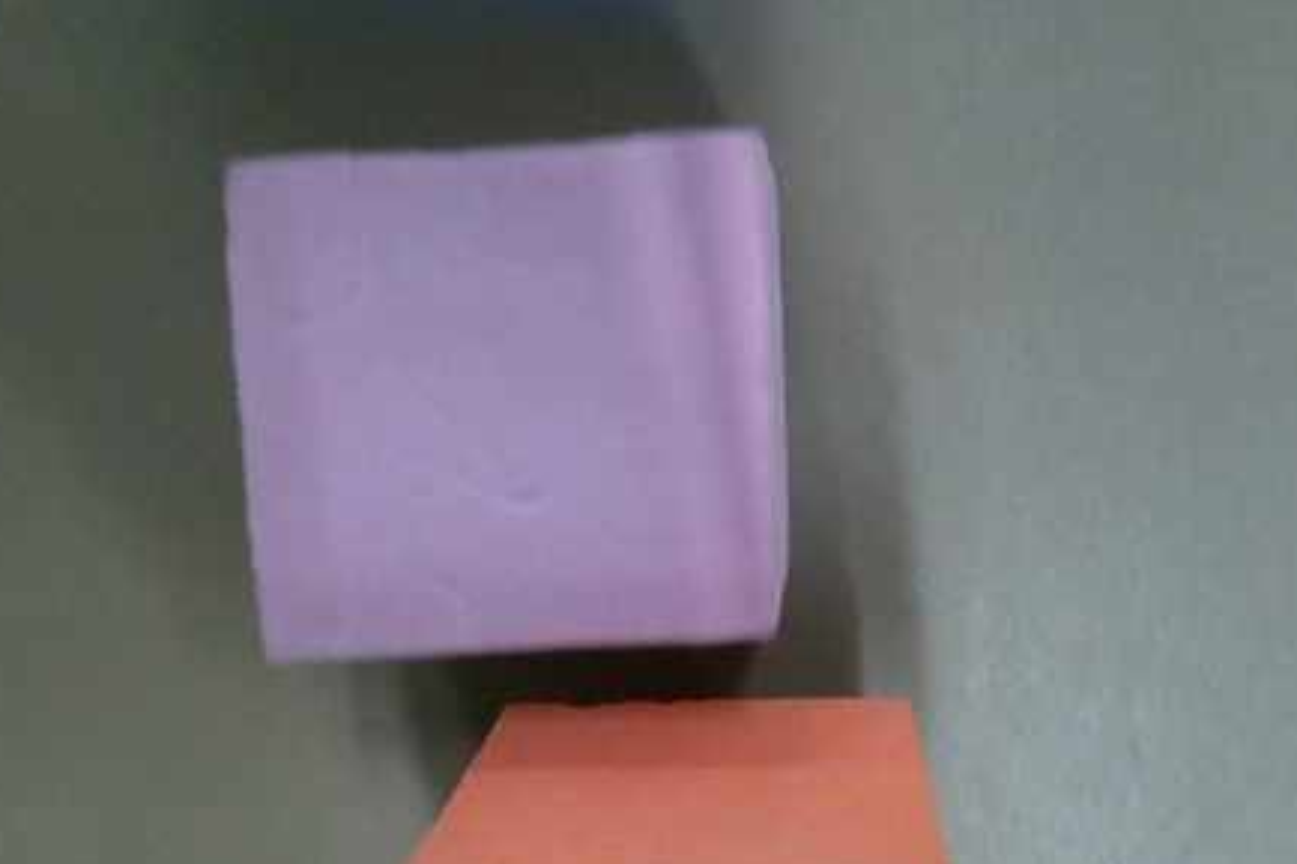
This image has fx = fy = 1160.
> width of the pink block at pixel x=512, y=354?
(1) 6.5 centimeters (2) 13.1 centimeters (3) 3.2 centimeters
(1)
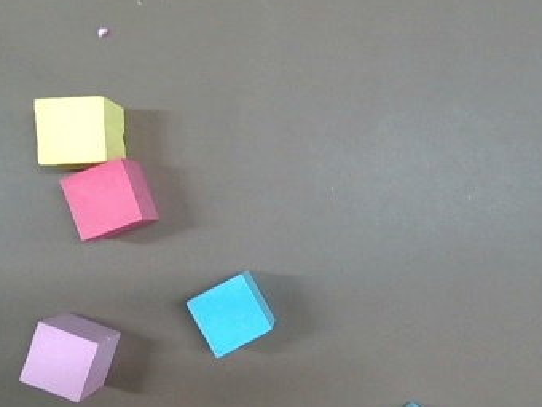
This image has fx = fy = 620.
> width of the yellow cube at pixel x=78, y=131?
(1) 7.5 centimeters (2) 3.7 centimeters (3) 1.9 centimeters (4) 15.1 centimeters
(1)
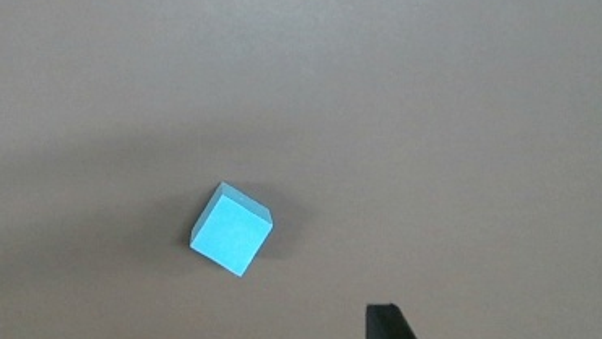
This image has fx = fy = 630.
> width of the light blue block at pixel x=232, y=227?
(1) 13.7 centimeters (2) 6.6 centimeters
(2)
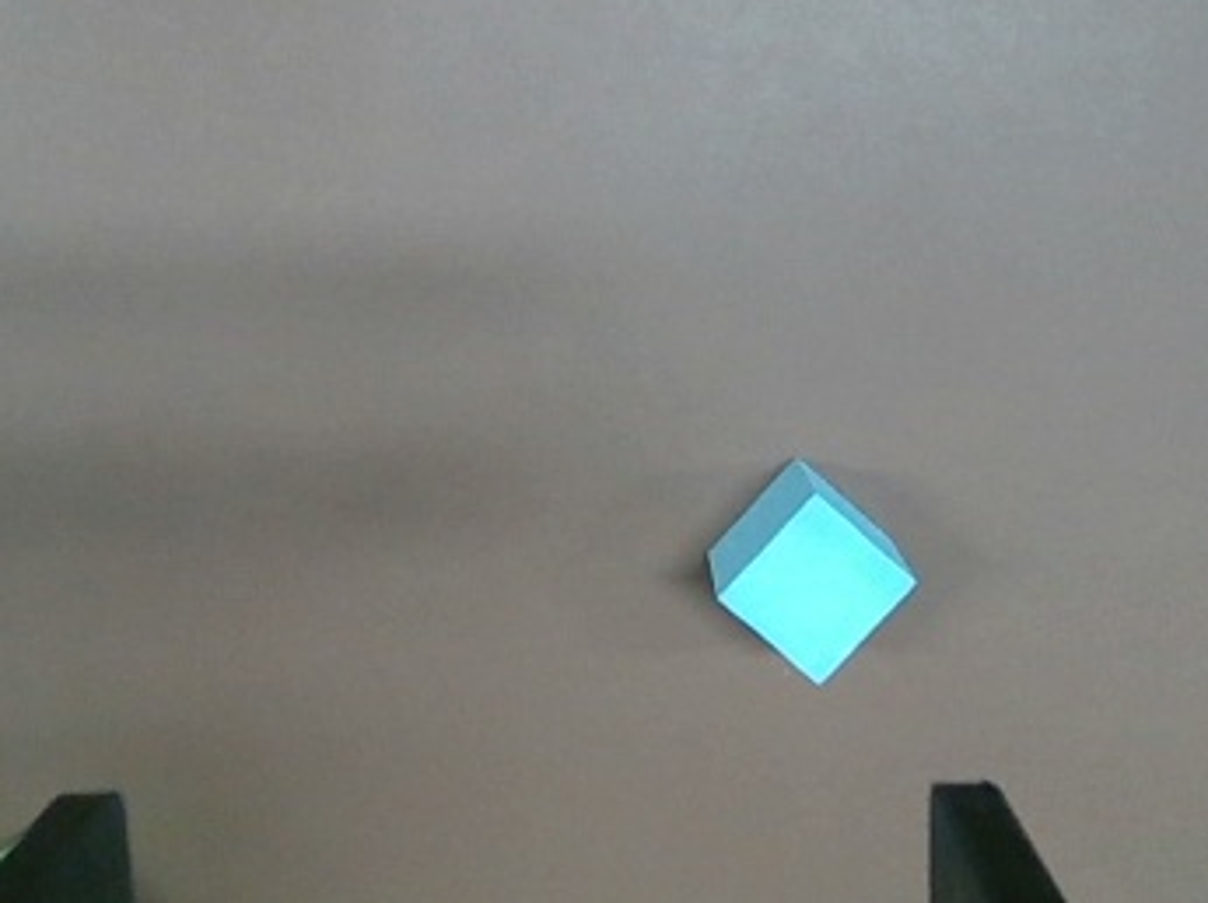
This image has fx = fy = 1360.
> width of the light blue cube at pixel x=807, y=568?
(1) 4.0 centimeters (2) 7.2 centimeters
(2)
